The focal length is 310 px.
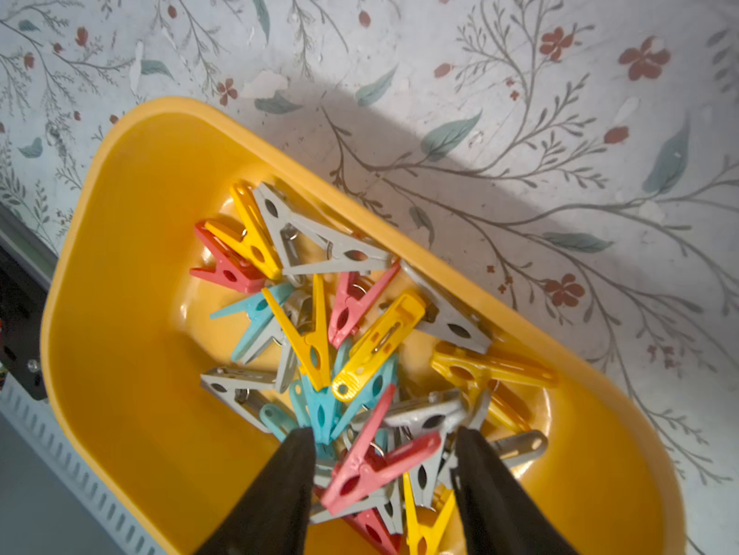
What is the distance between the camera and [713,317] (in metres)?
0.125

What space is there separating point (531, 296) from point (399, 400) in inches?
3.19

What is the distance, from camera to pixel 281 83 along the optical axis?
179mm

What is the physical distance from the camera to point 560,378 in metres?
0.136

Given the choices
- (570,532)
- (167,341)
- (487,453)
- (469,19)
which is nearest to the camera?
(487,453)

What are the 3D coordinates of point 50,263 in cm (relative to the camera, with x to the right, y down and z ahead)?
(-24.8, -1.0, 25.3)

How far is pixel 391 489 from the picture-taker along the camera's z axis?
0.159 metres

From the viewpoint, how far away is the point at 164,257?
7.32 inches

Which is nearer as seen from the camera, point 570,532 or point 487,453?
point 487,453

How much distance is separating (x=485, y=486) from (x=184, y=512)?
5.92 inches

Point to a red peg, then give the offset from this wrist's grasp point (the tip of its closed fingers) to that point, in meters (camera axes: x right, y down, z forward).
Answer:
(378, 469), offset (0.000, 0.029, 0.042)

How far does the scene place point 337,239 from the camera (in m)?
0.155

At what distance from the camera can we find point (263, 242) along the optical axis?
0.173 m

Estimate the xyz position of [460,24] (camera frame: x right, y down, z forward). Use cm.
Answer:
(4.4, -11.4, 14.6)

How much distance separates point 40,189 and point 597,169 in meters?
0.377

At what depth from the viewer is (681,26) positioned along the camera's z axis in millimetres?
120

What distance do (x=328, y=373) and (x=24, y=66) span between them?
1.052 feet

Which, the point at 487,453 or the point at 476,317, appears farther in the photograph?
the point at 476,317
